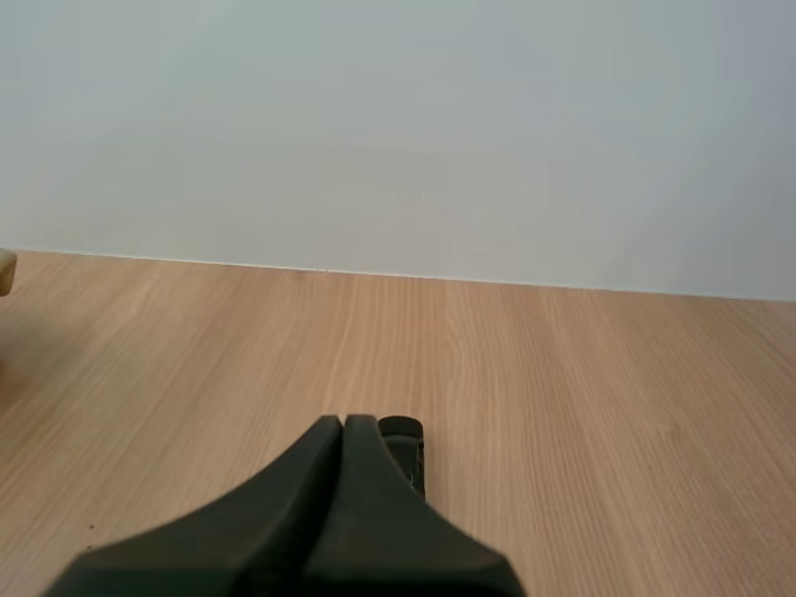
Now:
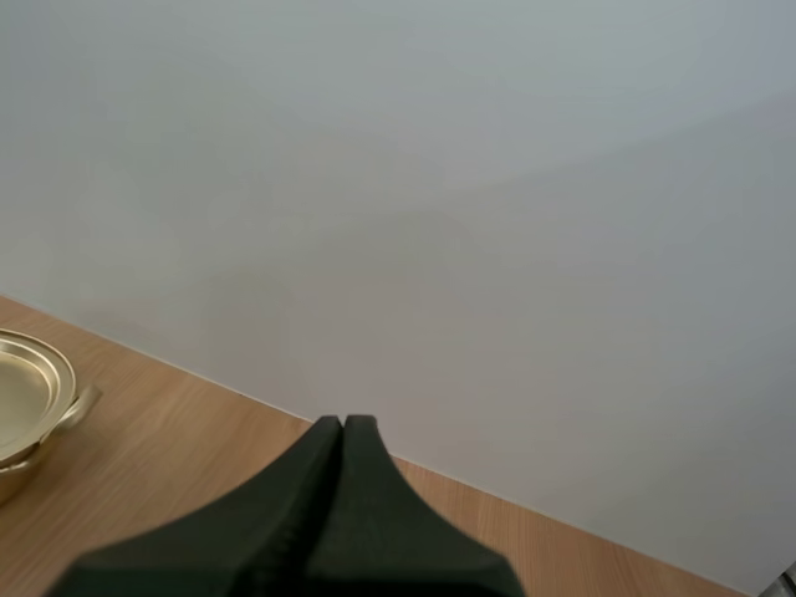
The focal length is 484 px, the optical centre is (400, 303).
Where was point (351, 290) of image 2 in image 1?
[304, 67]
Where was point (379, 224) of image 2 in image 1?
out of view
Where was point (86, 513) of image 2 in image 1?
[63, 410]
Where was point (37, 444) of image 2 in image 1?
out of view
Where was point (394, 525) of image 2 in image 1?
on the gripper
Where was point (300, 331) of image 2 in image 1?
[263, 152]
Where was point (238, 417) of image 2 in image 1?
[229, 285]
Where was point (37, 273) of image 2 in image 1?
out of view
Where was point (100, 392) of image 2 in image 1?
[11, 252]
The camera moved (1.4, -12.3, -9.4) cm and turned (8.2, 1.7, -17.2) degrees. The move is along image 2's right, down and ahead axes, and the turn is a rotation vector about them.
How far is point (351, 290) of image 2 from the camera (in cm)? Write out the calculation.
Same point in image 1: (304, 67)
Lens distortion: small
Corrected for the turn = (304, 67) rotated by (-8.2, -1.7, 17.2) degrees = (356, 128)
Disparity in y = 128 - 290 = -162 px
Pixels from centre = 128 - 303 = -175 px
Depth = (focal length * move down - pixels from centre * move ahead) / disparity = (484 * (-12.3) - (-175) * (-9.4)) / (-162) = (-5953.2 - 1645) / (-162) = -7598.2 / (-162) = 46.9 cm
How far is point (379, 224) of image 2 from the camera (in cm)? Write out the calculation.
Same point in image 1: out of view, so can't triangulate
Depth ≈ 42.9 cm
